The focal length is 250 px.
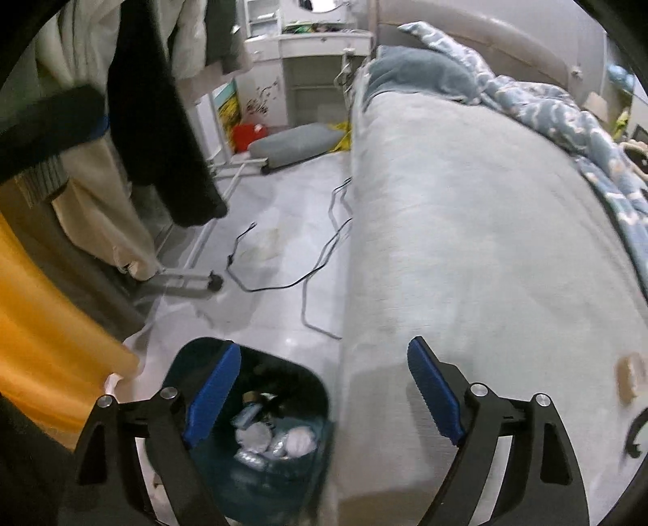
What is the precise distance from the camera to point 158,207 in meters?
0.571

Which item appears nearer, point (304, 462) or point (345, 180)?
point (304, 462)

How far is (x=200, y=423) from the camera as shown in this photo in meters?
0.064

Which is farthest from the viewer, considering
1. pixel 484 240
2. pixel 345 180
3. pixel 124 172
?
pixel 345 180

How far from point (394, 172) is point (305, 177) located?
0.816 meters

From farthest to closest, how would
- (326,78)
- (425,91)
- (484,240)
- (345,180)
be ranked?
(326,78) → (345,180) → (425,91) → (484,240)

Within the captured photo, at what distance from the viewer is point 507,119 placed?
51.7cm

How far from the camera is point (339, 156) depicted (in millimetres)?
1156

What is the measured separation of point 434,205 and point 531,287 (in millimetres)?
124

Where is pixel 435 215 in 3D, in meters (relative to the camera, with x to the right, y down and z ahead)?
(0.107, -0.054, 0.215)

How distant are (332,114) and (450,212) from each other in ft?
5.167

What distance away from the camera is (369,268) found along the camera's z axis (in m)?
0.256

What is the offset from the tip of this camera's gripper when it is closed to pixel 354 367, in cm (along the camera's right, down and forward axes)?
(2.6, 4.7, 7.8)

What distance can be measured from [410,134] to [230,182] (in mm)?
897

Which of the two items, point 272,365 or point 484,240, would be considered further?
point 272,365

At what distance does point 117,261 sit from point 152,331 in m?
0.337

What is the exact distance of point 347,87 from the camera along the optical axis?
1045mm

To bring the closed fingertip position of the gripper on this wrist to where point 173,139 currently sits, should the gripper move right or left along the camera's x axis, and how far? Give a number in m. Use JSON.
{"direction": "left", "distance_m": 0.246}

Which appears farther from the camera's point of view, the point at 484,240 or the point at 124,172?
the point at 124,172

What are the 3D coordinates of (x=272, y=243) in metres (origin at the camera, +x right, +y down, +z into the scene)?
(-0.166, -0.094, 0.794)

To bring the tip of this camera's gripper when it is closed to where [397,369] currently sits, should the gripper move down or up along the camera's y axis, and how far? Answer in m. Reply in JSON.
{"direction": "down", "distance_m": 0.028}

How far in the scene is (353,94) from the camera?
0.986m

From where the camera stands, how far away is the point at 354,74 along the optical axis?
0.987 metres

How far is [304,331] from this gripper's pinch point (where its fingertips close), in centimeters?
48.7

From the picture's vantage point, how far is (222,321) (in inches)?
24.49

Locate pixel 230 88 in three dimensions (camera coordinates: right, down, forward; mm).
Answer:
(-519, -1028, 1034)

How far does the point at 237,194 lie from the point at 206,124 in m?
0.400
